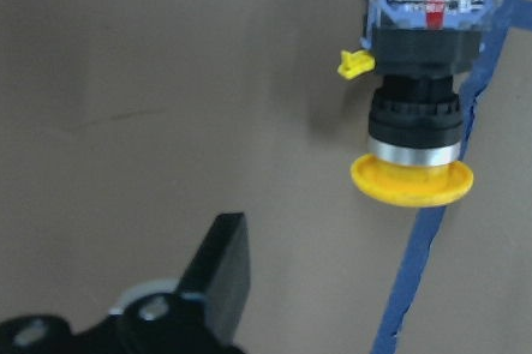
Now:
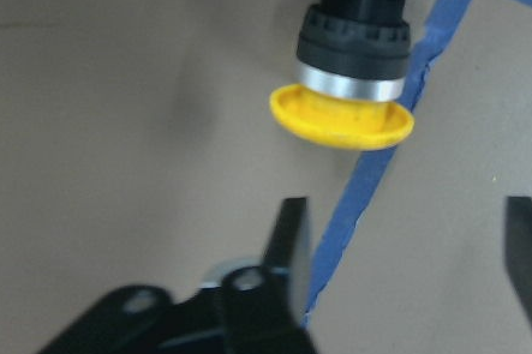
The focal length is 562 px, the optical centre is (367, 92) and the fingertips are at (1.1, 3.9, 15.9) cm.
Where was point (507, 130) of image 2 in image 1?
out of view
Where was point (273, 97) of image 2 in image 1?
[353, 169]
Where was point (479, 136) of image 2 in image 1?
[529, 155]
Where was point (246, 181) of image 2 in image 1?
[331, 236]
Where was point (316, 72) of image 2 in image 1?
[388, 147]
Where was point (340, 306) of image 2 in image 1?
[423, 325]
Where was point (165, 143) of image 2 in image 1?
[263, 212]
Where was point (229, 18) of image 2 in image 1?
[308, 103]
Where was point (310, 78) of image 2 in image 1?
[384, 152]
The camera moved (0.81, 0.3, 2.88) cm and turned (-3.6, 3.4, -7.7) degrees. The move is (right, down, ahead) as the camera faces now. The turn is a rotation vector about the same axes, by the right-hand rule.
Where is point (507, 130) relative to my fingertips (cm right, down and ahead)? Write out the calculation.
In image 1: out of view, so can't triangulate
Estimated depth ≈ 19.0 cm
Right of the camera = (x − centre x) × depth ÷ focal length = (507 − 367) × 19.0 ÷ 562 = 4.7 cm
Down from the camera = (y − centre y) × depth ÷ focal length = (130 − 92) × 19.0 ÷ 562 = 1.3 cm
From the fingertips = (right, down, depth) − fingertips = (4.7, 1.3, 19.0) − (1.1, 3.9, 15.9) = (3.6, -2.6, 3.1) cm
If I closed now, would that point be between the fingertips? no
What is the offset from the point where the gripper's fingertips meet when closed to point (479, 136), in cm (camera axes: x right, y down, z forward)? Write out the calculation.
In image 1: (529, 155)
Lens distortion: small
Corrected for the turn = (529, 155) rotated by (3.6, -3.4, 7.7) degrees = (485, 137)
Disparity in x = 485 − 479 = 6 px, too small to triangulate
Estimated depth ≈ 18.9 cm
Right of the camera = (x − centre x) × depth ÷ focal length = (479 − 367) × 18.9 ÷ 562 = 3.8 cm
Down from the camera = (y − centre y) × depth ÷ focal length = (136 − 92) × 18.9 ÷ 562 = 1.5 cm
From the fingertips = (right, down, depth) − fingertips = (3.8, 1.5, 18.9) − (1.1, 3.9, 15.9) = (2.7, -2.4, 3.0) cm
If I closed now, would that point be between the fingertips? no
